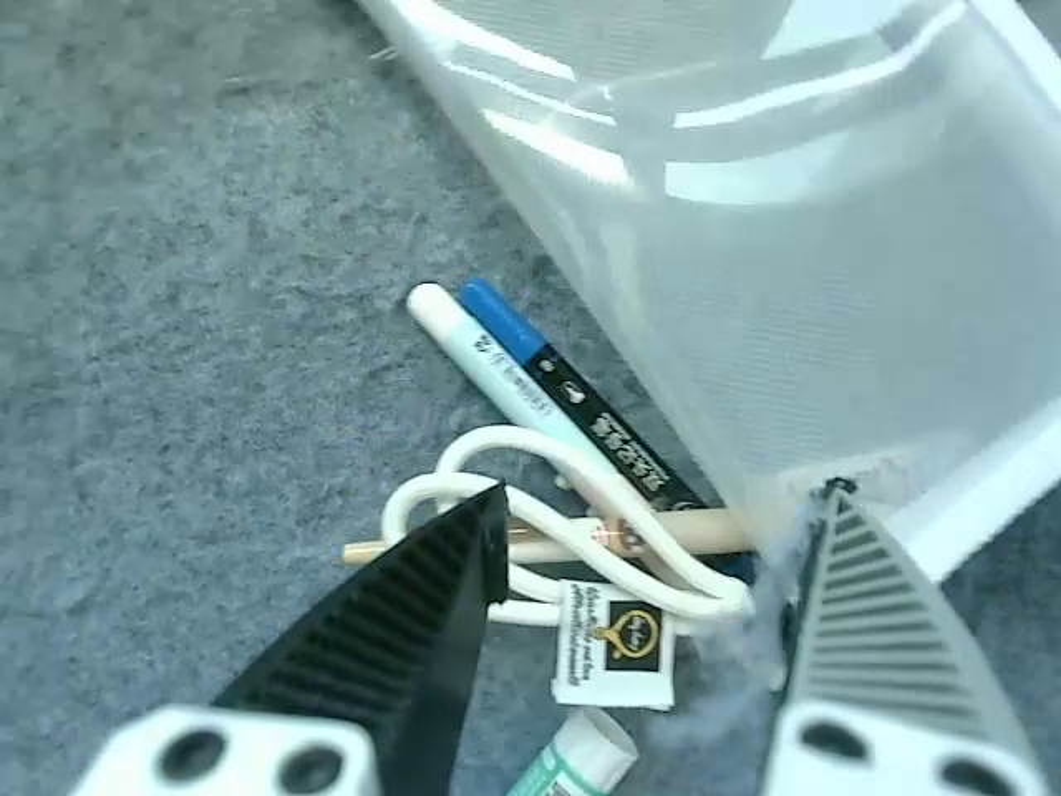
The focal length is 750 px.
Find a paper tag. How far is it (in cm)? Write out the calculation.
Pixel: (617, 639)
Endpoints: (612, 705), (618, 589)
Size in the image = √((618 − 612)² + (705 − 589)²) = 116 px
True size ≈ 2.8 cm
Depth = focal length × true size / size in the image = 750 × 2.8 / 116 = 18.1 cm
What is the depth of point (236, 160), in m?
0.202
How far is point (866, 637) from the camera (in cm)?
9.0
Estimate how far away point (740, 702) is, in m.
0.209
